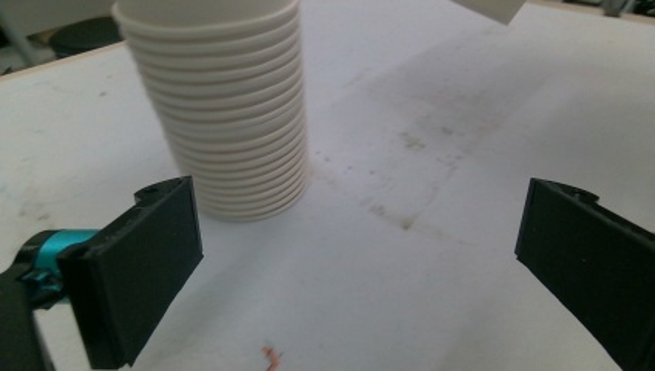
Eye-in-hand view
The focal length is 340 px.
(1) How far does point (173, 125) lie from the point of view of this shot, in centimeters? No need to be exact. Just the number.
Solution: 15
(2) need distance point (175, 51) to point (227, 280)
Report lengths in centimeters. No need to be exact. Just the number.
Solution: 10
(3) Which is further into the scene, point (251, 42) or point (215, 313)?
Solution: point (215, 313)
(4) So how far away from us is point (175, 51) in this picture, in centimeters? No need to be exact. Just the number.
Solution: 12
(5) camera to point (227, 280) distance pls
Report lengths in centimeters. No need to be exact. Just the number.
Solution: 15
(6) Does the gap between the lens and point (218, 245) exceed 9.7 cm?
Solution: yes
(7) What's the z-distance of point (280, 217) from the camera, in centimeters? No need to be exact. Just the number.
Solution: 18
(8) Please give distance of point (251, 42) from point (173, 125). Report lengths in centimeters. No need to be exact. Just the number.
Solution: 5
